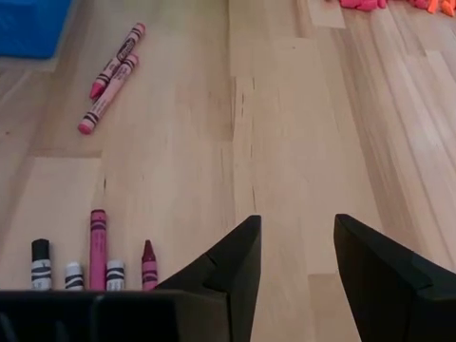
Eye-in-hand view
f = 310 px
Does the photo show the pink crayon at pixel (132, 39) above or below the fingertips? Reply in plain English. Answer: The pink crayon at pixel (132, 39) appears above the fingertips in the photo.
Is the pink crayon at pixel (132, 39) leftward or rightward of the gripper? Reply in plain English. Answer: Left, I think.
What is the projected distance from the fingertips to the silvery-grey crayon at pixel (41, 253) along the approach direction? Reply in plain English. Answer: Roughly 4.8cm.
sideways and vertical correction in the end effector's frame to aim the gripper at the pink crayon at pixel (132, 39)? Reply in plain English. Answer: Shift 13.2cm to the left and 7.0cm up.
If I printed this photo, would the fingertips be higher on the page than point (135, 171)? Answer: No.
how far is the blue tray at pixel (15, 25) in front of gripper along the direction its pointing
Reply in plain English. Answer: Approx. 14.1cm.
